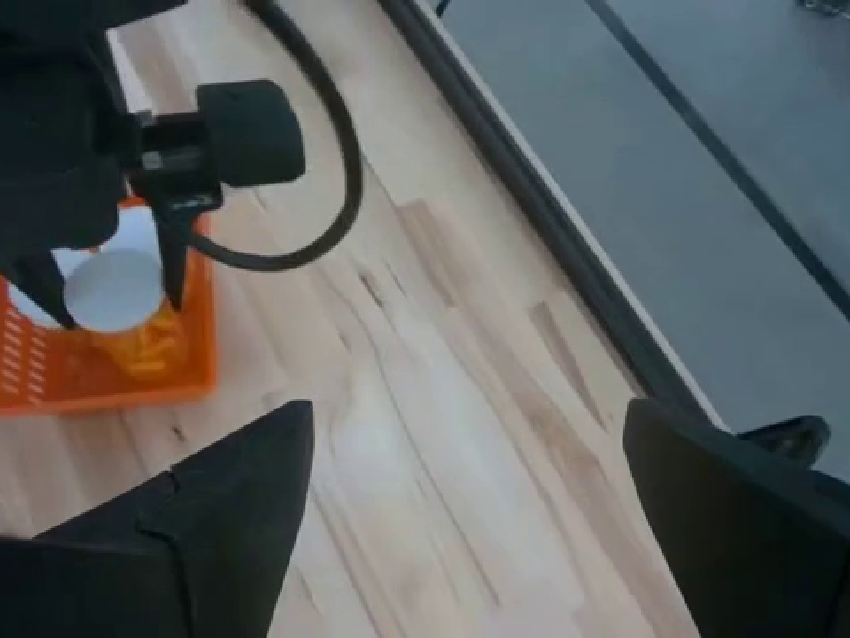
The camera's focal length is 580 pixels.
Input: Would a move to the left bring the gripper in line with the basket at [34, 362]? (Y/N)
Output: Y
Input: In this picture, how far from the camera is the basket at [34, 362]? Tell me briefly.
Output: Around 32.1 cm.
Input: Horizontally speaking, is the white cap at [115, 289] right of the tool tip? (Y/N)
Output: N
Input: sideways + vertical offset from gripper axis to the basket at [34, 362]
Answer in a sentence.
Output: Go 22.6 cm left and 7.8 cm down.
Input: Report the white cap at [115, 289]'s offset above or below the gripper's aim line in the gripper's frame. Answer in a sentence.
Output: Go 2.6 cm down.
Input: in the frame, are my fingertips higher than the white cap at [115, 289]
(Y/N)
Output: N.
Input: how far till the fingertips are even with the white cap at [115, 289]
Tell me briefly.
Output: Roughly 16.5 cm ahead of the tips.
